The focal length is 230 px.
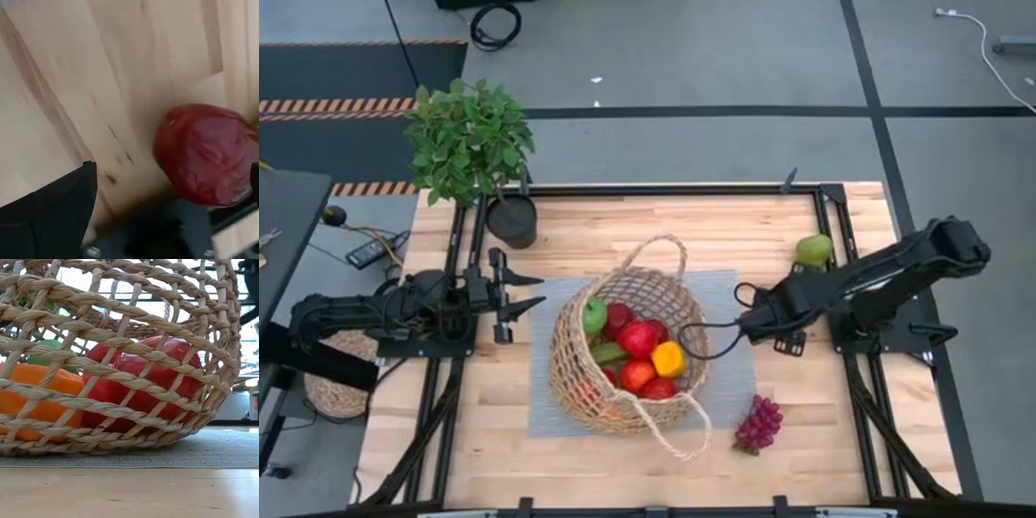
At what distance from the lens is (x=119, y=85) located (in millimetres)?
178

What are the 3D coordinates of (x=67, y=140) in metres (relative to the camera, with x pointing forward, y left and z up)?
(0.185, 0.046, -0.009)

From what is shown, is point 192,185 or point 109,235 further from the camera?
point 109,235

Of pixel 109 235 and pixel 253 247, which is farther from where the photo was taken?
pixel 253 247

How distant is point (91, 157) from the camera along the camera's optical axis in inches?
7.77

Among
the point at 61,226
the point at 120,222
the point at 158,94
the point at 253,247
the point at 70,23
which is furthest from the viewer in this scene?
the point at 253,247

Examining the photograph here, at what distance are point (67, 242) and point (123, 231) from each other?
15.3 cm

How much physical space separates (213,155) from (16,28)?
146mm

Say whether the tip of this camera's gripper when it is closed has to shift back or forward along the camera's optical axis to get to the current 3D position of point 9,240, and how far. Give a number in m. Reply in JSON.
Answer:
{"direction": "back", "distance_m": 0.054}

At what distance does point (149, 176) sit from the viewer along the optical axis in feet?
0.737

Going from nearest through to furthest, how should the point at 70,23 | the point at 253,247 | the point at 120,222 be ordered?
1. the point at 70,23
2. the point at 120,222
3. the point at 253,247

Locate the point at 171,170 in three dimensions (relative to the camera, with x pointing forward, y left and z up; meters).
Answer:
(0.165, -0.031, -0.029)

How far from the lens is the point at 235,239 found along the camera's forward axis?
329mm

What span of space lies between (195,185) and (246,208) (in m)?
0.157

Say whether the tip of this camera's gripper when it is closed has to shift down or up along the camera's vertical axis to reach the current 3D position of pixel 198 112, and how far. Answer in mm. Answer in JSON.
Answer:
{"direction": "up", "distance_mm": 32}

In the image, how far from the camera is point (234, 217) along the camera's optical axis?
269mm

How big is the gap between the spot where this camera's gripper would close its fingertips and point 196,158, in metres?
0.053

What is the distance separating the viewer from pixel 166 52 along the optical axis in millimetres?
177

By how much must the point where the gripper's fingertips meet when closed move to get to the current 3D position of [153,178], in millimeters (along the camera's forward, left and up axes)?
(121, -1, -29)

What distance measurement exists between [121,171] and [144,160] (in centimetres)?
2.2

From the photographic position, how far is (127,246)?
0.744 ft

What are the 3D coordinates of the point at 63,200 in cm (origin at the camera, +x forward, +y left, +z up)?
(7.5, 2.0, -2.2)

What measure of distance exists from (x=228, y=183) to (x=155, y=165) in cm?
8.0

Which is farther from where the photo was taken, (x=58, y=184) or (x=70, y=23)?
(x=70, y=23)

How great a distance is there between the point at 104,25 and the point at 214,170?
12.2 centimetres

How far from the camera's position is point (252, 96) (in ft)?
0.725

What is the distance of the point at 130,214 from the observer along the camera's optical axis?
0.239m
